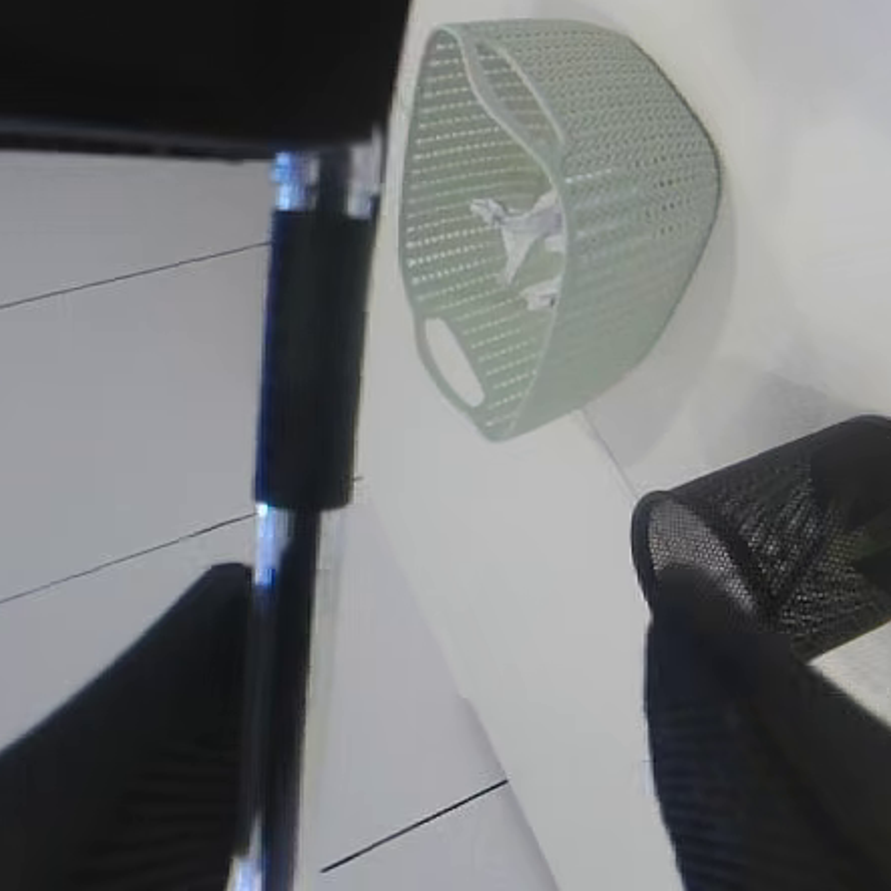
The pen holder located at (819, 531) must be brought in line with the gripper. Does it move left or right in the image?
Answer: Left.
The pale green basket located at (598, 149) doesn't move. Which way, right or left, does the pen holder located at (819, 531) need to travel in the image to reach it?
Answer: Left.
To land on the pale green basket located at (598, 149), should the pen holder located at (819, 531) move up or down on screen?
Answer: Up.
